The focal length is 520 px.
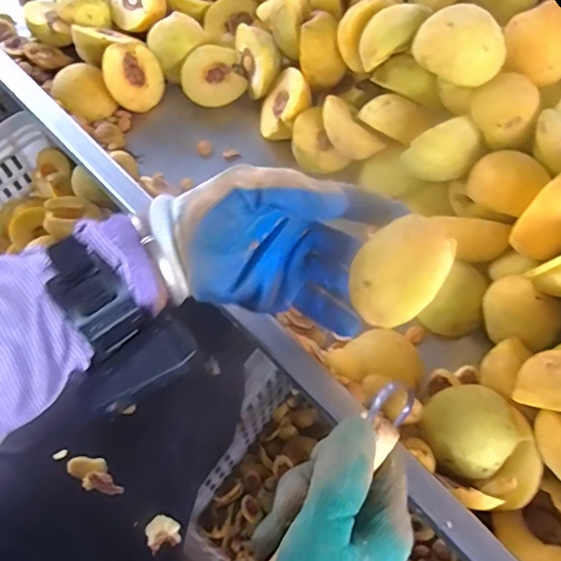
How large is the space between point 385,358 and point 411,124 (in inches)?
7.82

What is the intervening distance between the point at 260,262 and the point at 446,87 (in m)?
0.24

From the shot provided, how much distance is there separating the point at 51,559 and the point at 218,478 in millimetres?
234

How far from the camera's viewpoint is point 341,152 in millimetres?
480

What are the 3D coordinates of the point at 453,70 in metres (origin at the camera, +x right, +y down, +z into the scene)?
(0.134, -0.162, 0.404)

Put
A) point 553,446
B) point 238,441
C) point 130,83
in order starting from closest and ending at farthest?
1. point 553,446
2. point 130,83
3. point 238,441

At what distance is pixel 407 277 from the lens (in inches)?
11.17

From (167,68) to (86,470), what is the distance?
406mm

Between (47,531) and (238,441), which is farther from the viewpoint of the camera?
(238,441)

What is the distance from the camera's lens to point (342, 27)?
48.0cm

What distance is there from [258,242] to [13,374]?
15.7cm

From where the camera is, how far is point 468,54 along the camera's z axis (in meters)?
0.40

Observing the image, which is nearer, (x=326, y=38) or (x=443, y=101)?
(x=443, y=101)

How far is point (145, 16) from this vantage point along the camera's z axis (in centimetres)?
57.4

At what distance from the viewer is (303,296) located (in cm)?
35.1

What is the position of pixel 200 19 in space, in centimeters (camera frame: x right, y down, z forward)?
(-9.0, -29.5, 59.5)

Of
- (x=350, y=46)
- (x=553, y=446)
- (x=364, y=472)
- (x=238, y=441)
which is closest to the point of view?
(x=364, y=472)

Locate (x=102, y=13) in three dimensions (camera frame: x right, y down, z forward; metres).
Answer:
(-0.197, -0.296, 0.585)

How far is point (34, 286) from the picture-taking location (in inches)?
11.30

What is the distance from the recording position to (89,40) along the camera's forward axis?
0.55 meters

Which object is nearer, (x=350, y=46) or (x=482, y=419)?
(x=482, y=419)

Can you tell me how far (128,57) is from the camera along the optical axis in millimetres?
529

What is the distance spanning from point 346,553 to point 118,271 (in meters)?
0.19
